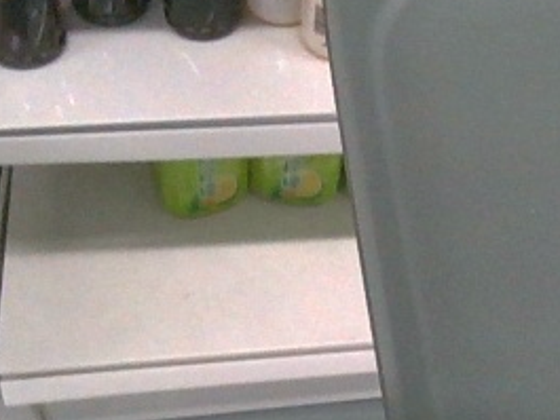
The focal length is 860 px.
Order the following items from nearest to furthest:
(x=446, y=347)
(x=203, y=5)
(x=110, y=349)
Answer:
(x=446, y=347), (x=203, y=5), (x=110, y=349)

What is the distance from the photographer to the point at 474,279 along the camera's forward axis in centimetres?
11.6

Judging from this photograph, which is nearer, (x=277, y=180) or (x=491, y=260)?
(x=491, y=260)

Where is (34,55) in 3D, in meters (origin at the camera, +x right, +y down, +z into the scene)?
(-0.192, -0.119, 0.711)

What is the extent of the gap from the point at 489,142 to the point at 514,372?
4.1 cm

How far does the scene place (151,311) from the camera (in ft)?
2.88

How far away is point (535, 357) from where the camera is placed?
10.8cm

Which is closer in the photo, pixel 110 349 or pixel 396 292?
pixel 396 292

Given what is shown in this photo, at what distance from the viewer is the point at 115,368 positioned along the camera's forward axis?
84.4cm

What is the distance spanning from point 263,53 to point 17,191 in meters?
0.39

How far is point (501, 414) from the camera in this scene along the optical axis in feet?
0.34

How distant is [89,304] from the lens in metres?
0.88

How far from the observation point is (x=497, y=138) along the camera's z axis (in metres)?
0.13

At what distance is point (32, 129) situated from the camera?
67.7 cm

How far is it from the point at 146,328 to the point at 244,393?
13.8 cm

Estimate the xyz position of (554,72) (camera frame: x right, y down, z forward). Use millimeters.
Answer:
(45, -23, 142)

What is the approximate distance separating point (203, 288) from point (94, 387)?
150mm

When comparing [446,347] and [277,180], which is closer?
[446,347]

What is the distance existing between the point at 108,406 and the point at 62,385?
8.9cm

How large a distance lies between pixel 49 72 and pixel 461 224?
0.64m

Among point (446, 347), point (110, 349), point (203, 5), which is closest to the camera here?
point (446, 347)

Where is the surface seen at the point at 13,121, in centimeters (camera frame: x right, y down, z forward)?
(-20.1, -6.5, 68.0)

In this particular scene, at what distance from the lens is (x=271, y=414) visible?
0.98 meters
